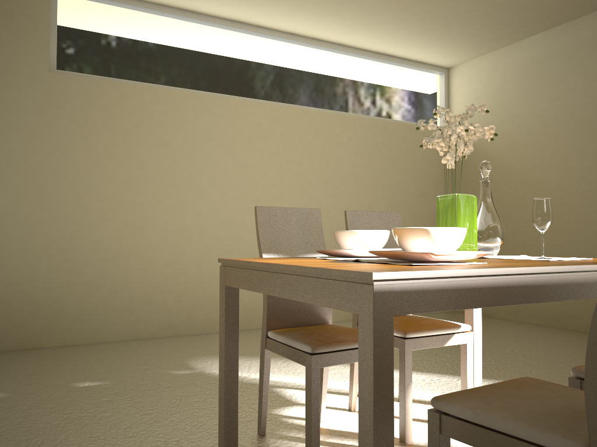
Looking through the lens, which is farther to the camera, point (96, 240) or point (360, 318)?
point (96, 240)

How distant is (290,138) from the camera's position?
205 inches

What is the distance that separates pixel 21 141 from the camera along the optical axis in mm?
4035

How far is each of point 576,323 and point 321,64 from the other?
11.9 feet

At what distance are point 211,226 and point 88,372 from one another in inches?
70.6

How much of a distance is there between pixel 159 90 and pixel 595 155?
13.2ft

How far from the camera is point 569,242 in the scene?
498cm

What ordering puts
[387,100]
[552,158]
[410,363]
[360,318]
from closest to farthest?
[360,318]
[410,363]
[552,158]
[387,100]

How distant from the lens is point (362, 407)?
1.20m

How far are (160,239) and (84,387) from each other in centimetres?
174

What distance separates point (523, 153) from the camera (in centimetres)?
545

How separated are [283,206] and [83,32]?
2.34 metres

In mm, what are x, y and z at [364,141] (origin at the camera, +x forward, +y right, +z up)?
(5638, 715, 900)

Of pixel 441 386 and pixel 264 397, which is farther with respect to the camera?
pixel 441 386

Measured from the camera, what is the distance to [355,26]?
16.9ft

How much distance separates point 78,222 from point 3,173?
0.66 meters

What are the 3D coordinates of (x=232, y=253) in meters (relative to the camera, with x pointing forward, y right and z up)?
(4.86, -0.62, -0.28)

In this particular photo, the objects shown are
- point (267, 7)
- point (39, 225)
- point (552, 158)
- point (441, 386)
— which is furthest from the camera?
point (552, 158)

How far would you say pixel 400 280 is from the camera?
1217mm

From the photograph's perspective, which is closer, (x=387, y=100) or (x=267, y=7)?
(x=267, y=7)

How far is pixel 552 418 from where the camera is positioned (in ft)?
3.64

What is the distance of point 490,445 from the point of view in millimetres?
1151

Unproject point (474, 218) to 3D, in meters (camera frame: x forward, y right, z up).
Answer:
(2.00, 0.68, 0.02)
